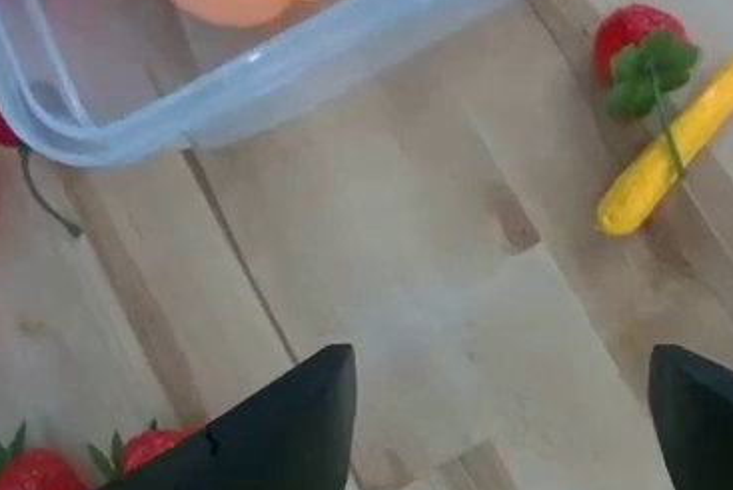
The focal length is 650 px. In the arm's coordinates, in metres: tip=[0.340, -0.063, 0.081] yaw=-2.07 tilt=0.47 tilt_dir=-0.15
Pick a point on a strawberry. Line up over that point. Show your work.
Strawberry: at (636, 35)
Going straight down, the gripper lands at: (546, 348)
Gap right in the image: about 0.026 m
Gap up in the image: about 0.087 m
Image right, in the arm's axes = (cos(yaw), sin(yaw)) = (cos(-2.07), sin(-2.07)) = (-0.479, -0.878)
Image up, in the arm's axes = (-sin(yaw), cos(yaw)) = (0.878, -0.479)
Move = gap right * image right + gap up * image up = 0.026 * (-0.479, -0.878) + 0.087 * (0.878, -0.479) = (0.064, -0.065) m
New position = tip + move = (0.340, -0.063) + (0.064, -0.065) = (0.404, -0.128) m
Distance to move = sqrt(0.064^2 + (-0.065)^2) = 0.091 m
Lined up already (within 0.02 m)? 0.091 >= 0.02, so no
